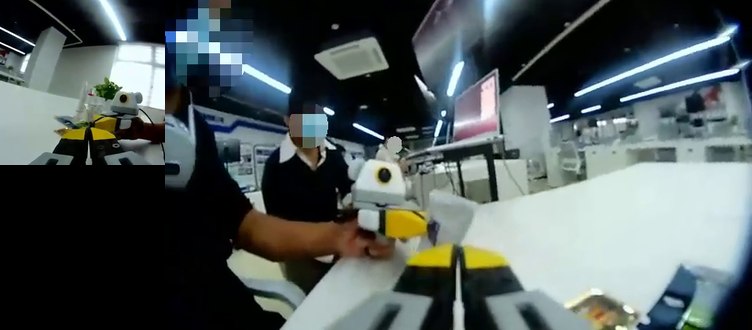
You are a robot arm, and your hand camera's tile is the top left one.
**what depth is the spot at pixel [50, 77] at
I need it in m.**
2.96

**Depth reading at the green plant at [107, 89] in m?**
1.13

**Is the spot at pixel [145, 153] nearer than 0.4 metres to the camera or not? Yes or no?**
yes

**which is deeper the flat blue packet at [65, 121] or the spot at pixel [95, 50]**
spot at pixel [95, 50]

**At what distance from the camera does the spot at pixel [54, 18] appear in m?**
2.31

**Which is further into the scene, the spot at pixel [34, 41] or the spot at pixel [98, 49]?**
spot at pixel [34, 41]

